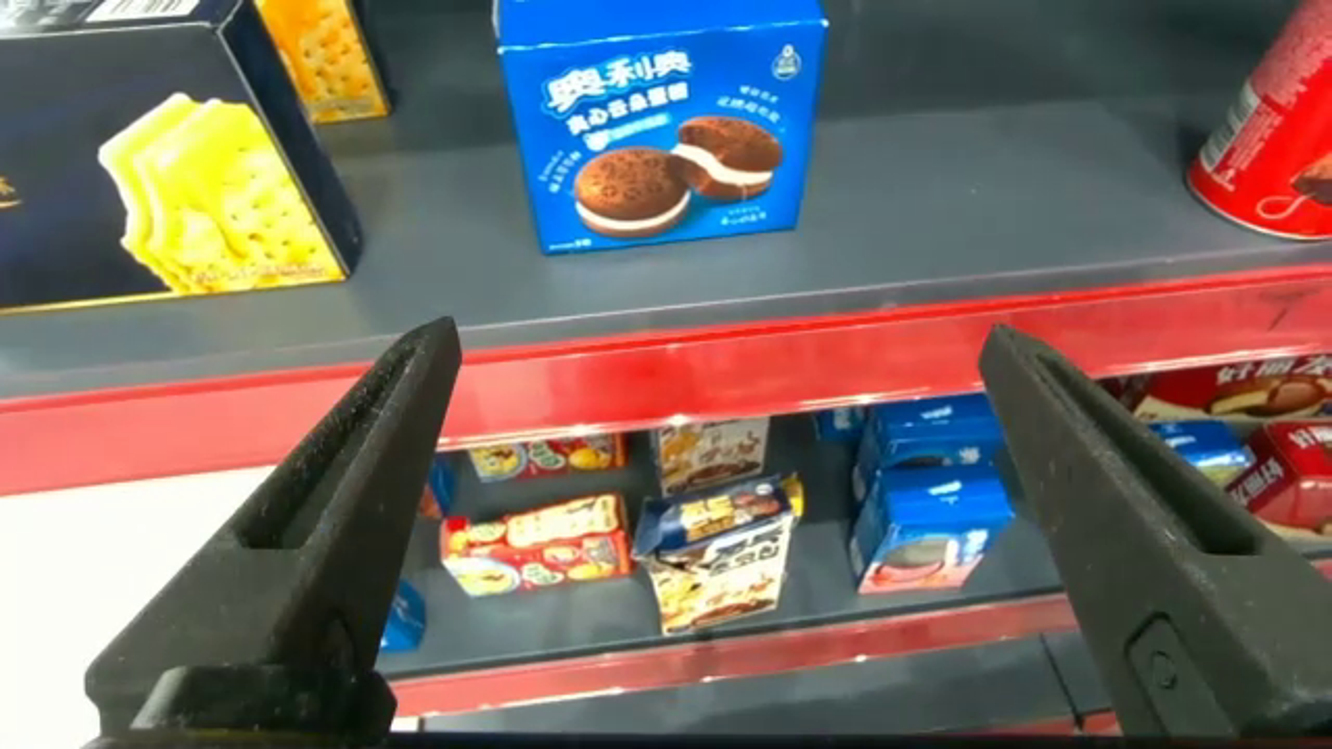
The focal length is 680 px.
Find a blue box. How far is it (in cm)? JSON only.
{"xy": [621, 69], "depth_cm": 23.1}
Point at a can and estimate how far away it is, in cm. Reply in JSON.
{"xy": [1260, 173], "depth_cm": 27.4}
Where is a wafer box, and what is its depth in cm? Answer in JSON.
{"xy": [173, 198], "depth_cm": 24.1}
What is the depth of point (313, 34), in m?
0.325
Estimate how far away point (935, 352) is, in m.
0.272
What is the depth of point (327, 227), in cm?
26.4
